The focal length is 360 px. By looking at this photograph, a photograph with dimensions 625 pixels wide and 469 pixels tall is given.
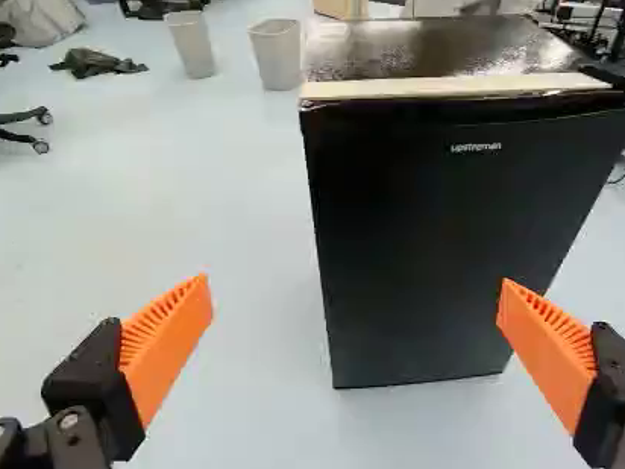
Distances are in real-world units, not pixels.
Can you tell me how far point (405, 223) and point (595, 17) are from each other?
2.243 m

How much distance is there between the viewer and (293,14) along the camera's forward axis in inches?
152.74

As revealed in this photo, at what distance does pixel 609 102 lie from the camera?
1.399 feet

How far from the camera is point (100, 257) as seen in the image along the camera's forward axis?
144.2 cm

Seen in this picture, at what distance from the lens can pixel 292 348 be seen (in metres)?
1.088

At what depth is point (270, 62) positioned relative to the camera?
88.51 inches

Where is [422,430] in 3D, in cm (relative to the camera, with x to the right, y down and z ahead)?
(27.1, 47.7, 89.4)

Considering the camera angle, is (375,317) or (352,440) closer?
(375,317)

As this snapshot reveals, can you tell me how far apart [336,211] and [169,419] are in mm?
766

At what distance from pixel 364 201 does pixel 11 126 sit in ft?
8.731

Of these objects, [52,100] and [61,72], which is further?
[61,72]

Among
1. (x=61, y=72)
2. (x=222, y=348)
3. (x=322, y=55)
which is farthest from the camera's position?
(x=61, y=72)

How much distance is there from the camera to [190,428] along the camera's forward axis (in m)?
0.971

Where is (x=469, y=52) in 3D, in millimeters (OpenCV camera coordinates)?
(260, -303, 552)

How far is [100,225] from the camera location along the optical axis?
1.577m

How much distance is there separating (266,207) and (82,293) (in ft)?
2.250

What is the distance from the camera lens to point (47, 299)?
1.323 m

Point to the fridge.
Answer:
(449, 236)
